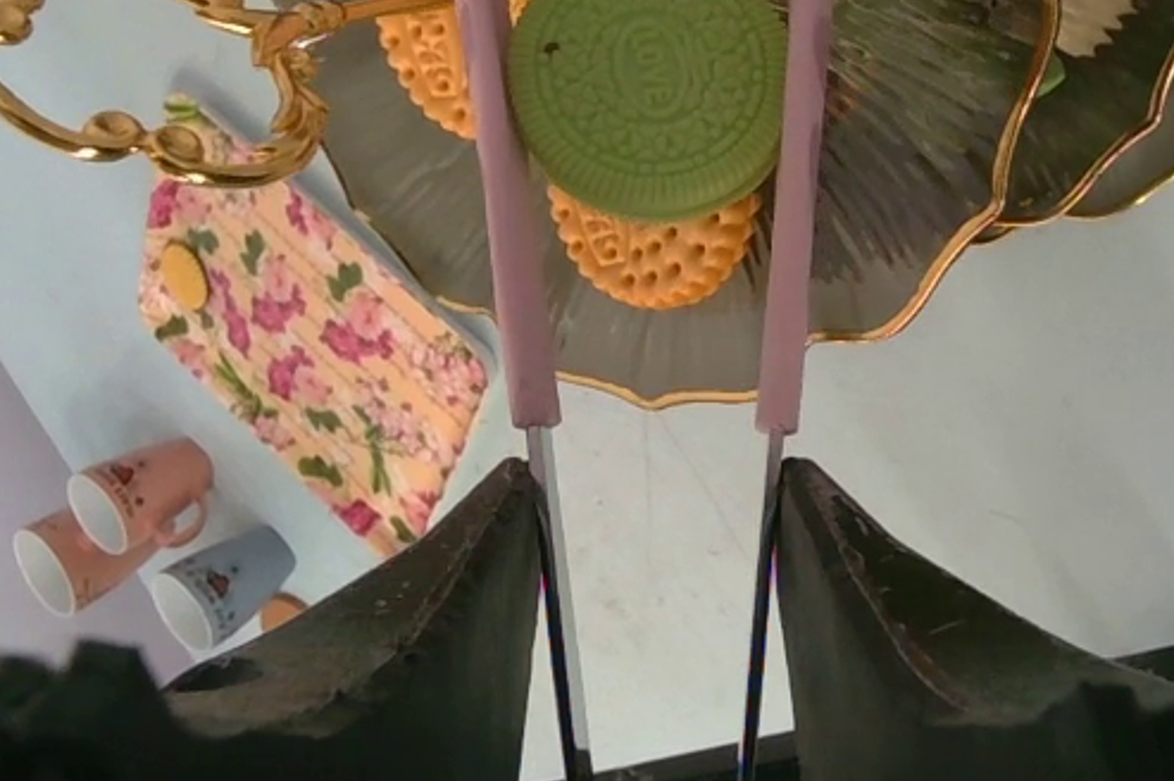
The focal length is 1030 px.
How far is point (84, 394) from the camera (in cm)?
89.6
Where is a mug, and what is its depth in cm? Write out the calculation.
Pixel: (129, 494)
Edge pixels: (132, 452), (155, 543)
Apparent size = √((155 - 132)² + (543 - 452)²) = 94 px
Real size ≈ 7.1 cm
Distance = focal length · real size / apparent size = 1030 · 7.1 / 94 = 77.8 cm
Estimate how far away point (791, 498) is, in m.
0.120
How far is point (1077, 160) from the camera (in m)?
0.257
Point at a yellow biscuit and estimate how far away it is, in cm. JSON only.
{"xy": [656, 263], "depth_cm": 17.4}
